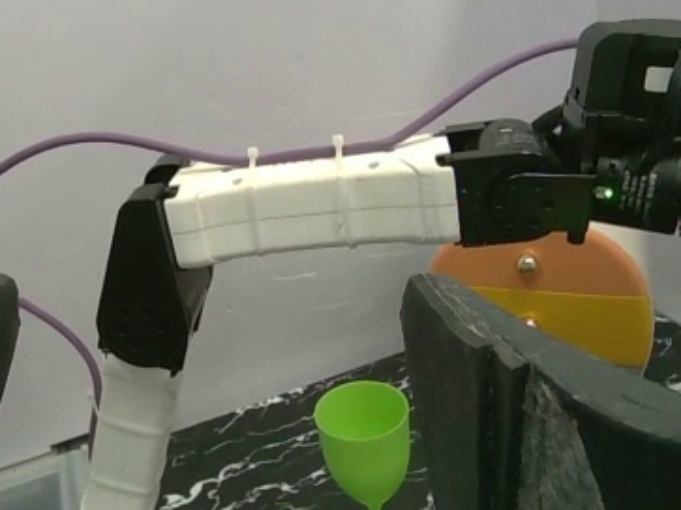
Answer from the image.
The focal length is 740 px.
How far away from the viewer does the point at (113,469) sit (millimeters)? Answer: 561 mm
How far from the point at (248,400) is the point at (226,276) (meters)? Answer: 0.174 m
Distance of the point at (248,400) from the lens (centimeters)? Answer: 98.6 cm
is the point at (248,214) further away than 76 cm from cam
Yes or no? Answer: No
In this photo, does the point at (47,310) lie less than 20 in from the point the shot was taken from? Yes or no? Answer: No
